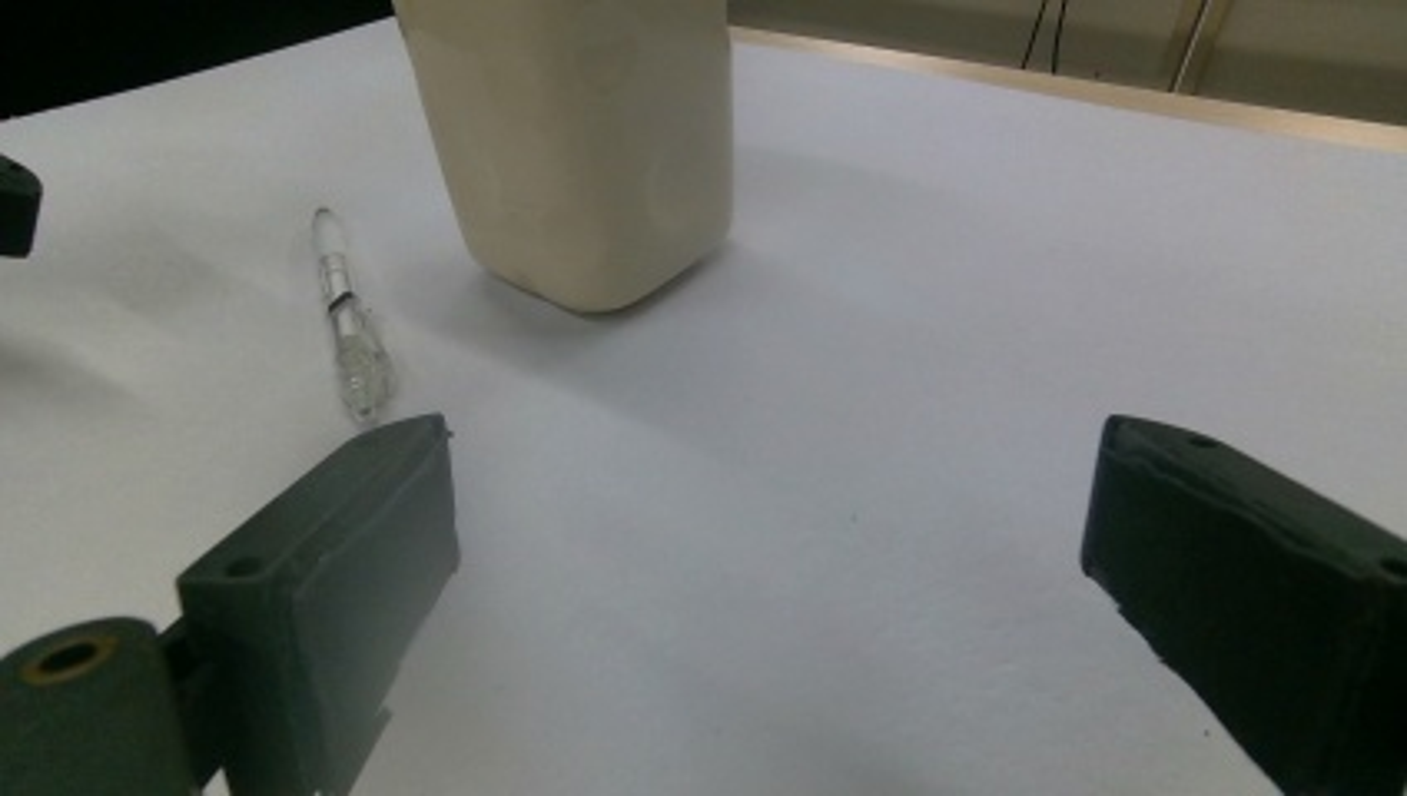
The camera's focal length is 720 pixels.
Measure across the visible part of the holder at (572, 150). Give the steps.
True size ≈ 9.3 cm
Edge pixels: (439, 155), (731, 155)
Size in the image = 731 - 439 = 292 px
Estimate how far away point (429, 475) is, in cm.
8.5
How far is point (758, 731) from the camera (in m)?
0.14
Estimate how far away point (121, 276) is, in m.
0.28
